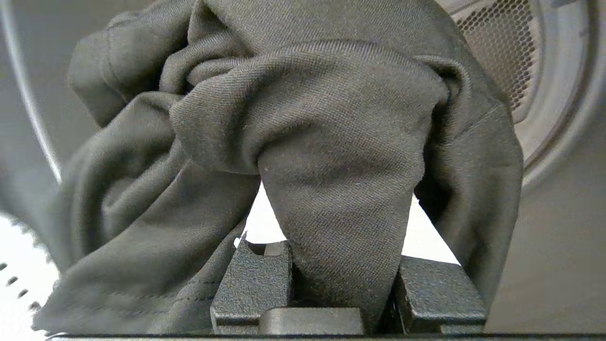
<question>Distance of the point at (531, 146) from camera < 20 centimetres?</question>
<answer>no</answer>
<question>Along the viewing direction, how far away is the point at (531, 122)? A rough figure will do. Write numbers in words.</question>
<answer>forty-nine centimetres</answer>
<question>Depth to the point at (553, 97), please. A rough figure will do. Write numbers in words.</question>
<answer>forty-six centimetres</answer>
<question>Checking: how far is the point at (523, 71) from my camera right now? A rough figure will do. Write numbers in words.</question>
<answer>forty-seven centimetres</answer>
<question>distance the point at (531, 122) and the point at (553, 97)
A rough figure will do. Write numbers in words.</question>
<answer>five centimetres</answer>
<question>Estimate the distance from the camera to the point at (537, 161). A rough figure will do. Write numbers in words.</question>
<answer>forty-nine centimetres</answer>
<question>how far apart the point at (523, 114) and the point at (534, 42)
A rough figure will do. Write numbers in words.</question>
<answer>eleven centimetres</answer>
